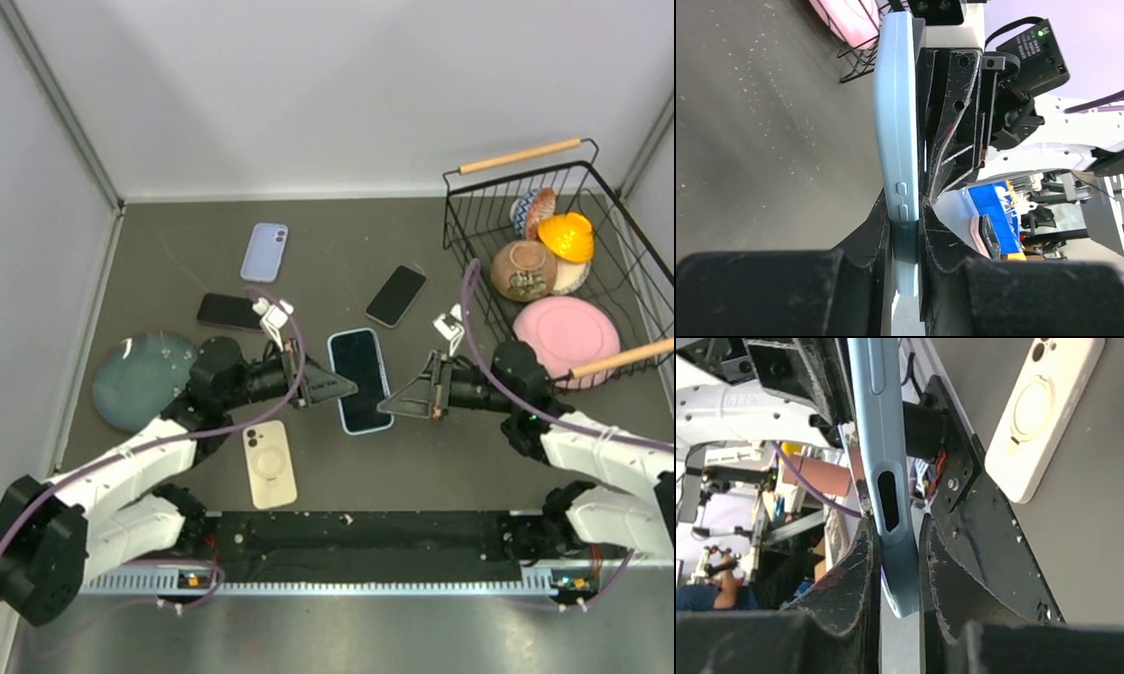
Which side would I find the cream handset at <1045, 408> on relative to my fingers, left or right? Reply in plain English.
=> For the cream handset at <1045, 408>, it's right.
